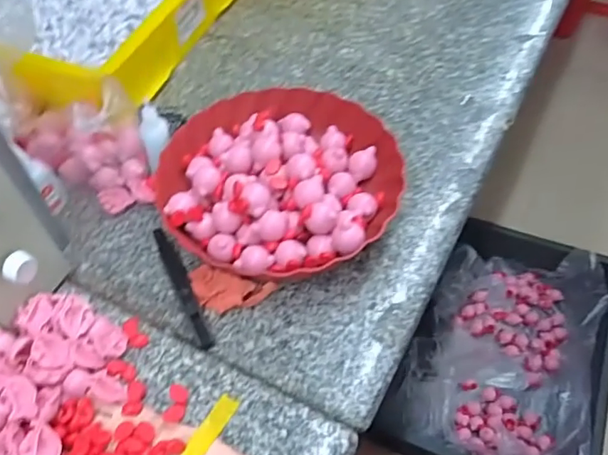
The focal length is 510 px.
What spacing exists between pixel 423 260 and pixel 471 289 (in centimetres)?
81.3

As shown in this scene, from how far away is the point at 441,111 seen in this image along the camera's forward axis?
2.159ft

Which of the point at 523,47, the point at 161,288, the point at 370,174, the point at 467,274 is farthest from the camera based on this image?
the point at 467,274

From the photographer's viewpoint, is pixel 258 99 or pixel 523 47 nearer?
pixel 258 99

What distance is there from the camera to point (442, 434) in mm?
1009

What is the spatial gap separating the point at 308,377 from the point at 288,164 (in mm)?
213

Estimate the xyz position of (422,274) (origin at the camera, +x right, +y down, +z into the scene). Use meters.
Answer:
(0.111, 0.048, 0.502)

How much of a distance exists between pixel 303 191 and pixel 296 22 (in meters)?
0.378

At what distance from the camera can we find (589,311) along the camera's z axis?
1.246 m

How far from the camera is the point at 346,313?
47.7 cm

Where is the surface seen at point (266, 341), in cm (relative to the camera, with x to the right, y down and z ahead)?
(-3.6, 10.6, 45.7)

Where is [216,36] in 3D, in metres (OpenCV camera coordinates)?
(-0.130, -0.267, 0.762)

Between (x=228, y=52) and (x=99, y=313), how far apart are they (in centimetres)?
43.0

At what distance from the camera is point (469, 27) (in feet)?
2.517

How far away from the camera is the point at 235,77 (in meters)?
0.709

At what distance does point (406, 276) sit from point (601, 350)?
2.795 ft

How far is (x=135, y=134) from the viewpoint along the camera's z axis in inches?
22.39

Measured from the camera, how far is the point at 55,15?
0.766 meters

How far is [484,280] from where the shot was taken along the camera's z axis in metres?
1.310

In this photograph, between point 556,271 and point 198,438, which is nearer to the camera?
point 198,438

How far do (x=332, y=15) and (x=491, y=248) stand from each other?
2.674ft

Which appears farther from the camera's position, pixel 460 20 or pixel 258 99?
pixel 460 20

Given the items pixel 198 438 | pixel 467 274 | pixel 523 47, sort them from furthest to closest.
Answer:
pixel 467 274 → pixel 523 47 → pixel 198 438
